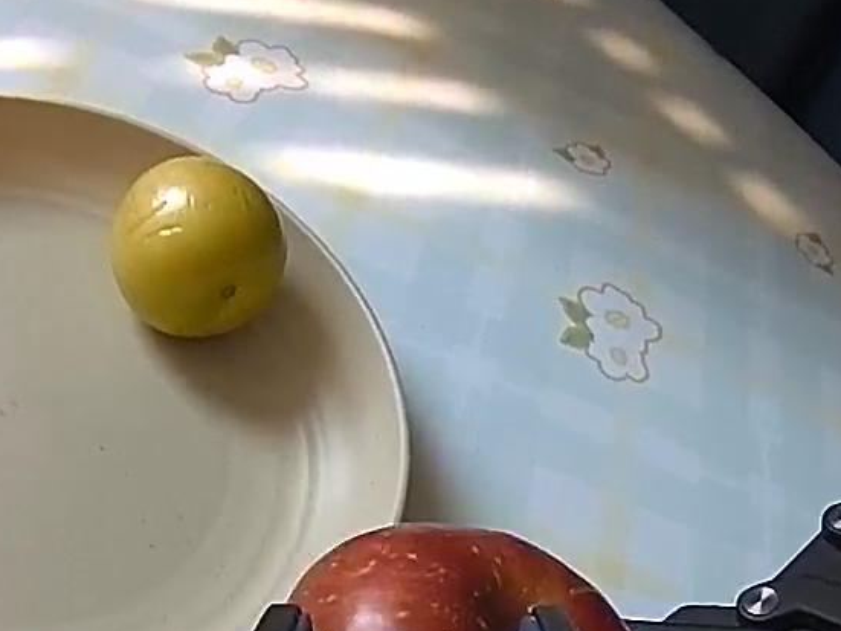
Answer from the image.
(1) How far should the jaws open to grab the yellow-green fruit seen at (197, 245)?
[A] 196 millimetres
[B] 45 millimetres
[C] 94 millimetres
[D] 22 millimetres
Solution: B
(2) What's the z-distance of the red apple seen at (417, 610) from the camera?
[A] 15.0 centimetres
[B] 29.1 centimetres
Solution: A
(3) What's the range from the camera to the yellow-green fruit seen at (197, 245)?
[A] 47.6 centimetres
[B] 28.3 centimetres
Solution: B
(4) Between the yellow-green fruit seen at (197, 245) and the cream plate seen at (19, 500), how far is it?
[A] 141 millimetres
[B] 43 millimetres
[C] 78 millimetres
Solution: C
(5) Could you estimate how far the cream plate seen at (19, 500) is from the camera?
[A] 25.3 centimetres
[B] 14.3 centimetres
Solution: A
